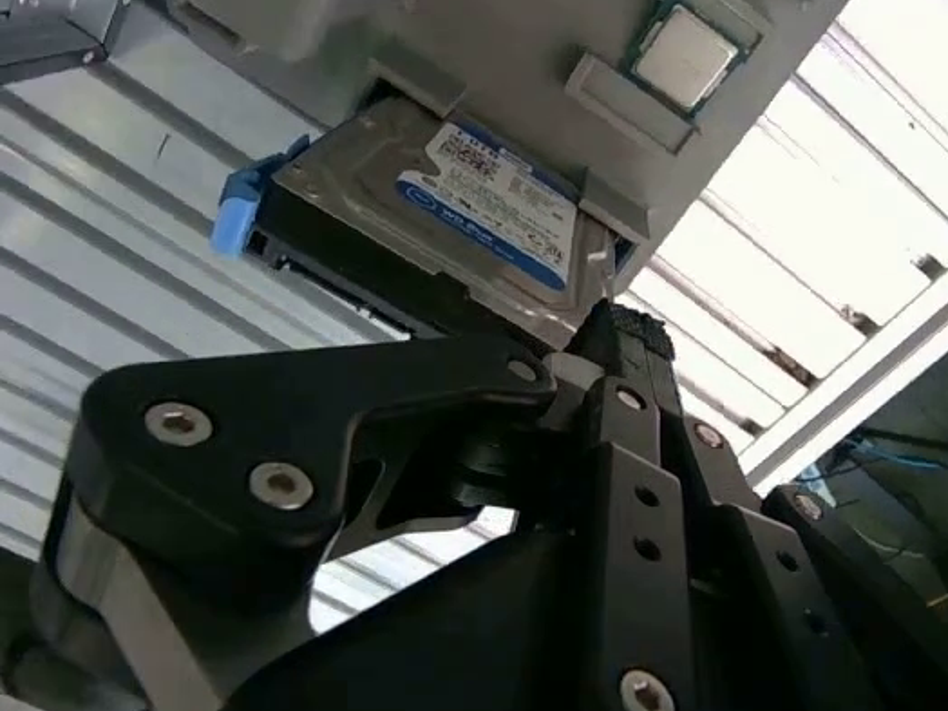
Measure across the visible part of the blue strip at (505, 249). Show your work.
Physical size ≈ 5.8 cm
Opposite edges: (396, 182), (564, 286)
Size in pixels = √((564 − 396)² + (286 − 182)²) = 198 px
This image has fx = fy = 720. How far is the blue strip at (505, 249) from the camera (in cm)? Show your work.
Depth = focal length × physical size / size in pixels = 720 × 5.8 / 198 = 21.1 cm
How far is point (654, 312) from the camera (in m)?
0.359
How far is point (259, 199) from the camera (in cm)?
16.9
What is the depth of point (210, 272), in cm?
35.7
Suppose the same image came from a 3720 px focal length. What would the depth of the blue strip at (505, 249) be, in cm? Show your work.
Depth = focal length × physical size / size in pixels = 3720 × 5.8 / 198 = 109.0 cm
